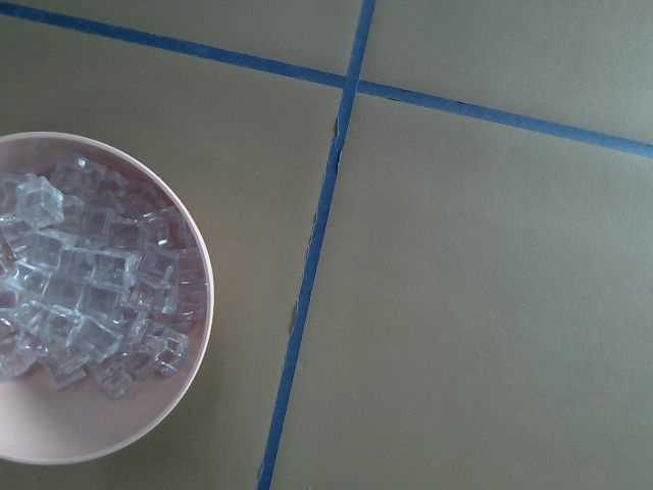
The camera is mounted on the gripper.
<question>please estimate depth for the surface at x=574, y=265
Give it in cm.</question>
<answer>It's 38.6 cm away.</answer>
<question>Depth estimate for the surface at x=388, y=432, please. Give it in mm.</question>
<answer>Roughly 388 mm from the viewpoint.</answer>
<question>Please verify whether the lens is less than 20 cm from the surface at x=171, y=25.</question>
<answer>no</answer>
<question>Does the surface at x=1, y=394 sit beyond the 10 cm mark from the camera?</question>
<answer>yes</answer>
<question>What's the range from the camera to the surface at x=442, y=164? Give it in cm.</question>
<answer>That's 38.2 cm.</answer>
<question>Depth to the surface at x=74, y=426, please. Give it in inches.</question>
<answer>The surface at x=74, y=426 sits about 12.6 in away.</answer>
